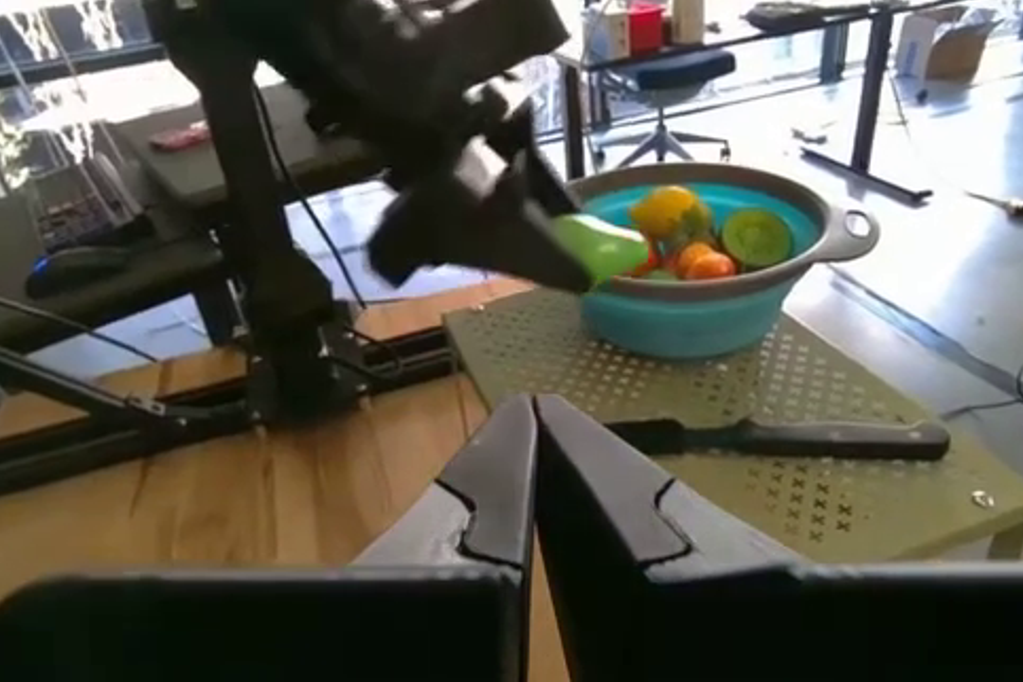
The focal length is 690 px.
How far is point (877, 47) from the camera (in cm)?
289.4
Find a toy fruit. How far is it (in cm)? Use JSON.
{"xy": [755, 236], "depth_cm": 48.2}
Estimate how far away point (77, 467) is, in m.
0.68
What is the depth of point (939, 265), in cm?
238.0
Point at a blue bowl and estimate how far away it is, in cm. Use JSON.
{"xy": [670, 320], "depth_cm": 42.0}
